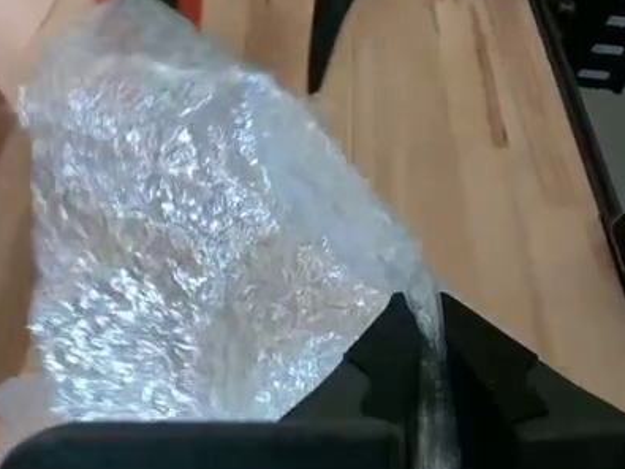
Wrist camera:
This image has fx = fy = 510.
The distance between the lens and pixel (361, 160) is 40.7 centimeters.
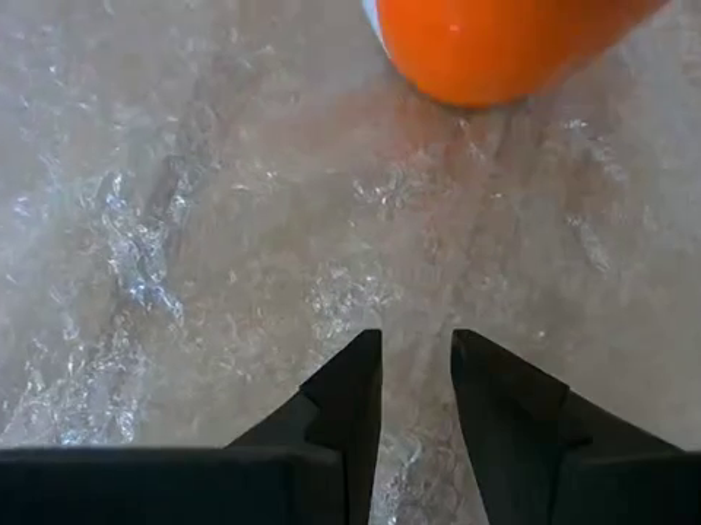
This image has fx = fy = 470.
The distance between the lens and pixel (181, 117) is 15.1 centimeters.
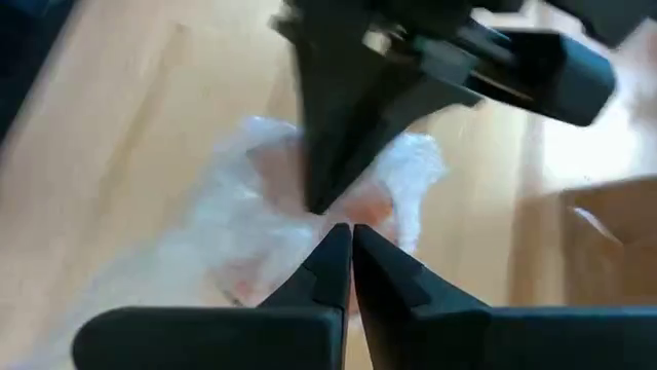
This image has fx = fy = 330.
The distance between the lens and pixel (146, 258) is 20.9 centimeters.
